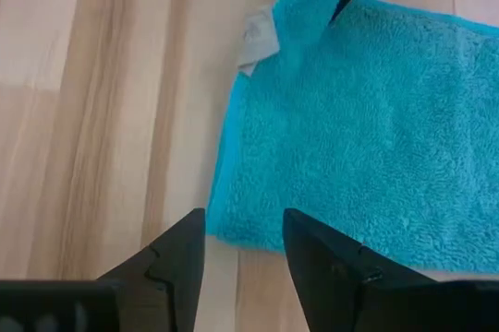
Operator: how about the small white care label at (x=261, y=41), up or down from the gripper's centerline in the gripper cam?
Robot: up
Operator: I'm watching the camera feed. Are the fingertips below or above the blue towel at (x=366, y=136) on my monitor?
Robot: below
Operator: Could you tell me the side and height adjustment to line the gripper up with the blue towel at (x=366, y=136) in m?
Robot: 0.065 to the right and 0.018 up
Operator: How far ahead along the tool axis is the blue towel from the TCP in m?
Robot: 0.050
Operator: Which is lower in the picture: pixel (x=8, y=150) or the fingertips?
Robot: the fingertips
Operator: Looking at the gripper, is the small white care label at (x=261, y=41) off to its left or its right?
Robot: right
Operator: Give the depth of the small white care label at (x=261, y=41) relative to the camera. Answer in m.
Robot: 0.149
